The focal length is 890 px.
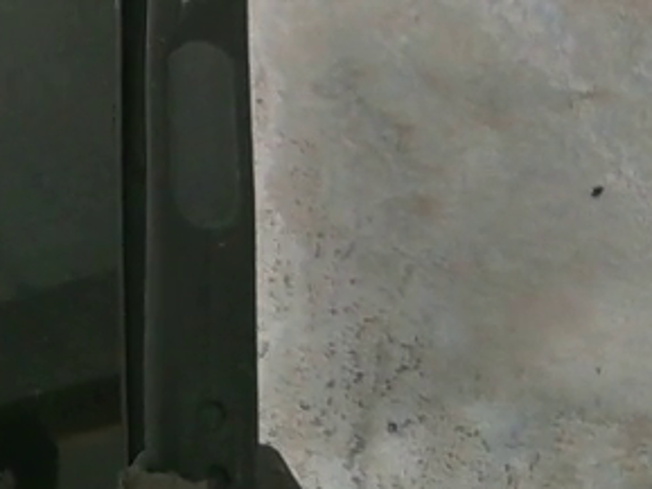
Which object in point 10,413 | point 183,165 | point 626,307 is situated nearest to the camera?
point 183,165

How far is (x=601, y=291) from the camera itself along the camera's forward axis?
160mm

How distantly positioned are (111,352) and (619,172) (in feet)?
0.341

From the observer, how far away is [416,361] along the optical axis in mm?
168

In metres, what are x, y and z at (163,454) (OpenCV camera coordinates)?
(-0.014, 0.018, 0.078)

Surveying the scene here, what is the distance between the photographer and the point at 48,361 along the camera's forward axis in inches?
7.36

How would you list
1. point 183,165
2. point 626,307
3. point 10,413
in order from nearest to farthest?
point 183,165, point 626,307, point 10,413

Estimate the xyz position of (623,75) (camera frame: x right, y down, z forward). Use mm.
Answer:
(54, -31, 169)

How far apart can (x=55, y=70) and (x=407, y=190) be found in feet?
0.305

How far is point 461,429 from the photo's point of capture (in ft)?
0.532

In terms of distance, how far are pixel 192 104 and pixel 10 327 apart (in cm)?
12.9

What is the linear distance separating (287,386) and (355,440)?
0.017 meters

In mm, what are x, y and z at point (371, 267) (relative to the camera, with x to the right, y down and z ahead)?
(8, 4, 176)

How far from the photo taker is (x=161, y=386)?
0.078m

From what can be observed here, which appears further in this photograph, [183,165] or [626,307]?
[626,307]

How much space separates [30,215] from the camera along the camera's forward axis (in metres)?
0.199

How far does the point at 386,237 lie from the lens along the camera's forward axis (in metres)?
0.176

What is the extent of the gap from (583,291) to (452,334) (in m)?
0.024

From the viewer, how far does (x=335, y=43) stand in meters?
0.193

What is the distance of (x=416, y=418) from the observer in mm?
165

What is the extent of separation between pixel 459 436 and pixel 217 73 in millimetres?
98

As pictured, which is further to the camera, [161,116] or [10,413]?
[10,413]
